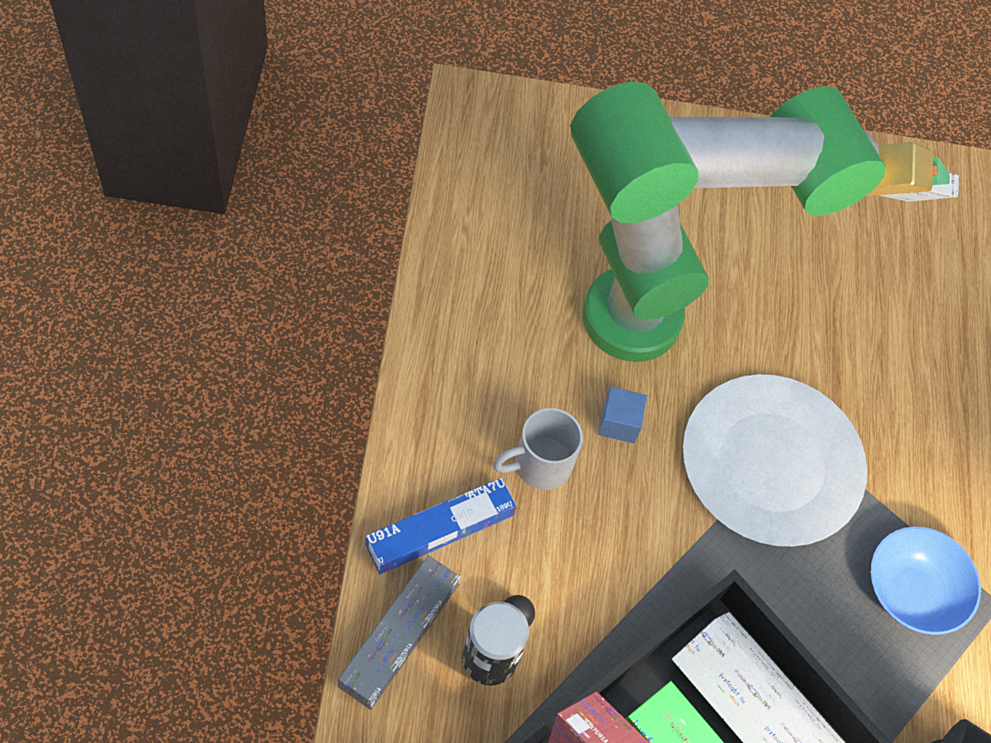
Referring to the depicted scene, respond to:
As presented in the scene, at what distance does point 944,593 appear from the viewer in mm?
1684

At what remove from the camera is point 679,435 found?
175.6 centimetres

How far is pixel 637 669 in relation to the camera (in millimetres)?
1603

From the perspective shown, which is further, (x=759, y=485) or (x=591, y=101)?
(x=759, y=485)

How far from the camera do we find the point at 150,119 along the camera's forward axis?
2.457 meters

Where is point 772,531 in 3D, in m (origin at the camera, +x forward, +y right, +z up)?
(1.692, 0.349, -0.201)

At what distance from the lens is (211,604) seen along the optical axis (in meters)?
2.342

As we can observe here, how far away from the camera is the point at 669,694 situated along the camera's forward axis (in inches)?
58.61

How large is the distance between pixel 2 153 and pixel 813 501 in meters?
1.836

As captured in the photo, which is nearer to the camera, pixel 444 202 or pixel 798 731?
pixel 798 731

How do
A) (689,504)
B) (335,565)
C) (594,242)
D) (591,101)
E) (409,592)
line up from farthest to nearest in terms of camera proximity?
(335,565), (594,242), (689,504), (409,592), (591,101)

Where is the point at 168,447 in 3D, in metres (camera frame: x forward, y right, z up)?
(2.469, -0.601, -0.140)

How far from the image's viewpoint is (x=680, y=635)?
5.341 ft

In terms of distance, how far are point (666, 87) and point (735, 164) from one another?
156.1 cm

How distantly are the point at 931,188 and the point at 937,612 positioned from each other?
52.9cm

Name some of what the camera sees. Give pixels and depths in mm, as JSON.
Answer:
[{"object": "box", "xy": [440, 525], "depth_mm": 1630}, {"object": "can", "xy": [495, 643], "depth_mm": 1480}]

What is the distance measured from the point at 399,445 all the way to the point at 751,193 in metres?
0.651

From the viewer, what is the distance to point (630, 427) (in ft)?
5.594
